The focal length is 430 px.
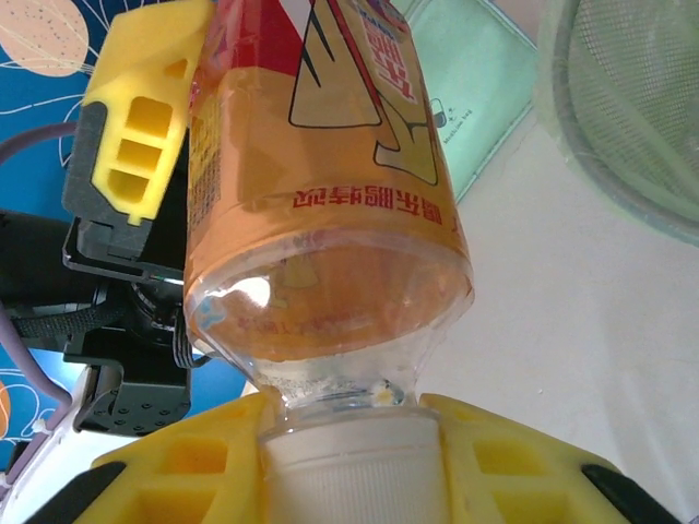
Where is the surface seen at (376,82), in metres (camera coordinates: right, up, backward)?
(0.006, 0.035, -0.084)

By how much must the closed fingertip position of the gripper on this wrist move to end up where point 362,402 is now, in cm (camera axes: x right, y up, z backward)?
(0.1, 1.0, 2.3)

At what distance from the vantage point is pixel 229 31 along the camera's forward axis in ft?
0.297

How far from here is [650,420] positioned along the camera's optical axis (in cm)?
37.8

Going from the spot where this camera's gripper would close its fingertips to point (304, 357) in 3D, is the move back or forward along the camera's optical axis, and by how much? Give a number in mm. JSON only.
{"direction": "back", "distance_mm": 19}

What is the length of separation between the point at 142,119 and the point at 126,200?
0.026m

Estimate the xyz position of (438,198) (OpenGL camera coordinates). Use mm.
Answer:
(17, 12, -79)

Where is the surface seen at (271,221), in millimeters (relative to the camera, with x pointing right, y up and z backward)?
(-12, 7, -68)

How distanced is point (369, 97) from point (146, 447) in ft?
0.235

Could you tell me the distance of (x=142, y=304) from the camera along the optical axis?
0.716 ft

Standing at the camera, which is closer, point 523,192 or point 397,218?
point 397,218

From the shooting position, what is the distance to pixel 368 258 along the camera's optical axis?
0.071 m

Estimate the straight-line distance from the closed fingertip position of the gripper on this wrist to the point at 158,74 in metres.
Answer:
0.095

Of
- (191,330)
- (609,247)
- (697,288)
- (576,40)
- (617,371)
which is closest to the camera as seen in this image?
(191,330)

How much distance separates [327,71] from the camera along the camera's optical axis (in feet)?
0.266

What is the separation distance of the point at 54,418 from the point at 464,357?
0.448 meters

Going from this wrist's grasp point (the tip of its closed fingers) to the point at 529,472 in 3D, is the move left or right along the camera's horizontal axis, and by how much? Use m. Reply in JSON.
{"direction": "right", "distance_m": 0.028}

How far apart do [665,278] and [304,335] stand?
0.447 m

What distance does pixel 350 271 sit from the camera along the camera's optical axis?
0.071 metres

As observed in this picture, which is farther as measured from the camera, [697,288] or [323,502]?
[697,288]

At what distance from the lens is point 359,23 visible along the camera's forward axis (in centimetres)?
8.9

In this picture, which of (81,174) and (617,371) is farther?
(617,371)

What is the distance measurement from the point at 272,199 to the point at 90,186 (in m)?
0.081

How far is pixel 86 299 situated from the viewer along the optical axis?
21.3cm

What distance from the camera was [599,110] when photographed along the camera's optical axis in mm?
218

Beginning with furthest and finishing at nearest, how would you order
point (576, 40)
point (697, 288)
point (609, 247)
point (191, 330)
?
point (609, 247) > point (697, 288) > point (576, 40) > point (191, 330)
